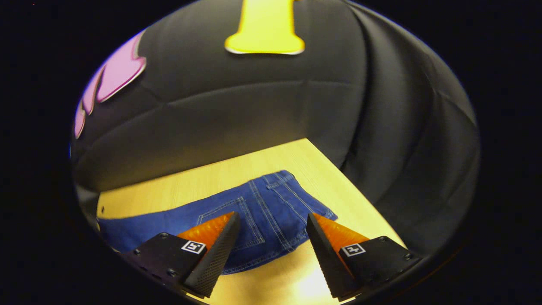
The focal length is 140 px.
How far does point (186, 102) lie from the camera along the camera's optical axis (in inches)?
7.34

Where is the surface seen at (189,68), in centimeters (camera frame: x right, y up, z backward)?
(-12.3, 14.4, -14.5)

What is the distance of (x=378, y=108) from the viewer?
354 millimetres

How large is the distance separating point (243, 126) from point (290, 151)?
0.174m

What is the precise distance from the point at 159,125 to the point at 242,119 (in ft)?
0.545

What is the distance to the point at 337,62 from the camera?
0.231m

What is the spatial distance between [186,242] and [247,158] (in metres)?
0.320

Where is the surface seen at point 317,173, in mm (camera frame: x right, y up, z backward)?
(116, -57, -326)

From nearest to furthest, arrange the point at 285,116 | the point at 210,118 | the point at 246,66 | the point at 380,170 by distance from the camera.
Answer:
the point at 246,66
the point at 210,118
the point at 285,116
the point at 380,170

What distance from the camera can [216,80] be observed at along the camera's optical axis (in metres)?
0.181

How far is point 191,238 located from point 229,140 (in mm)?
241

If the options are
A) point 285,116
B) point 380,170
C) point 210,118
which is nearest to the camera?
point 210,118

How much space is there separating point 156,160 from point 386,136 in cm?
70.2

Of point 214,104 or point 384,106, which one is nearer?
point 214,104

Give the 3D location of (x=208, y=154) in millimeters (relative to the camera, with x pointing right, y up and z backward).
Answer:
(-145, -5, -299)

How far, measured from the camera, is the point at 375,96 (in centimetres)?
34.3

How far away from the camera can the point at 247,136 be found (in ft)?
0.994

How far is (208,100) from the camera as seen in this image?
20.2 centimetres

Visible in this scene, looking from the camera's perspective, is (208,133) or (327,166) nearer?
(208,133)

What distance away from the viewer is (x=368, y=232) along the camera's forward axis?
0.578 ft

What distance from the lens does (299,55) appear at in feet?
0.637

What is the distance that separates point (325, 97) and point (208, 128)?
0.919 ft

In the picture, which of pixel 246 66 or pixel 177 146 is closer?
pixel 246 66
